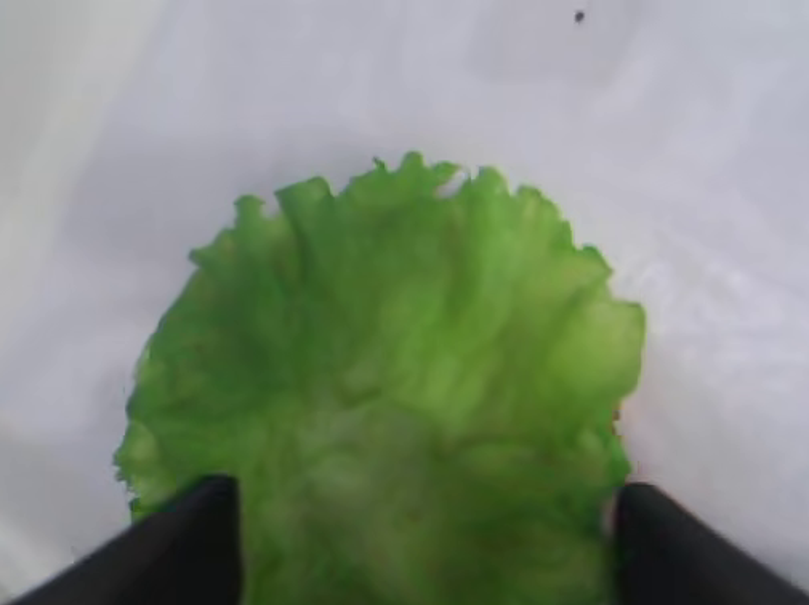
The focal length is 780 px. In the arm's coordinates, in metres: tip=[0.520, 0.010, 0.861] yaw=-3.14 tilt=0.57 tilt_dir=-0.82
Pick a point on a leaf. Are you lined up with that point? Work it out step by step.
Leaf: pixel (386, 418)
Spot straight below the gripper: (482, 499)
Error right in the image ≈ -0.020 m
Error up in the image ≈ 0.014 m
Image right, in the arm's axes = (cos(yaw), sin(yaw)) = (cos(-3.14), sin(-3.14)) = (-1.000, -0.002)
Image up, in the arm's axes = (-sin(yaw), cos(yaw)) = (0.002, -1.000)
Move = error right · image right + error up · image up = -0.020 · (-1.000, -0.002) + 0.014 · (0.002, -1.000) = (0.020, -0.014) m
Goal = tip + move = (0.520, 0.010) + (0.020, -0.014) = (0.540, -0.004) m
Length of the move = √(0.020² + (-0.014)²) = 0.024 m
Lined up (within 0.02 m)? 0.024 ≥ 0.02, so no
